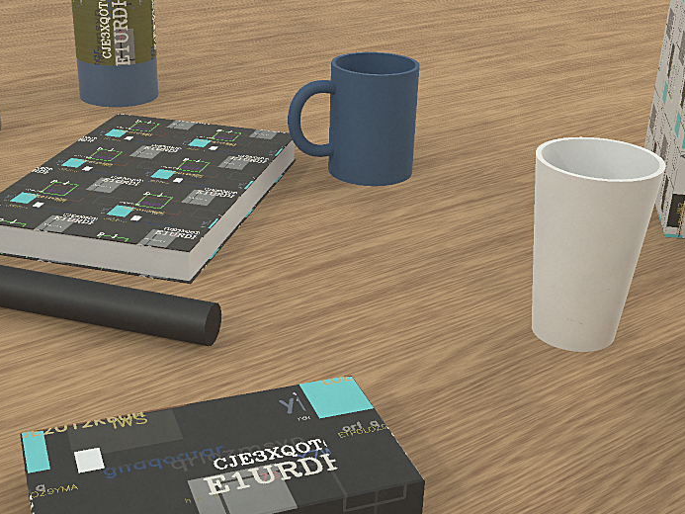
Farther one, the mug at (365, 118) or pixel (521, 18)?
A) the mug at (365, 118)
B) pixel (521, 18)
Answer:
B) pixel (521, 18)
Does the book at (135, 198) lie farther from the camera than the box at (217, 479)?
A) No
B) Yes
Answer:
B) Yes
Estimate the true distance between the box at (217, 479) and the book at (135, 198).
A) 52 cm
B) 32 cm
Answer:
B) 32 cm
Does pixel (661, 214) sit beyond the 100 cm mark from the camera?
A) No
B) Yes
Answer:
A) No
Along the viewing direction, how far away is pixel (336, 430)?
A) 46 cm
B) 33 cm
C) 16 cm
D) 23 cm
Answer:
A) 46 cm
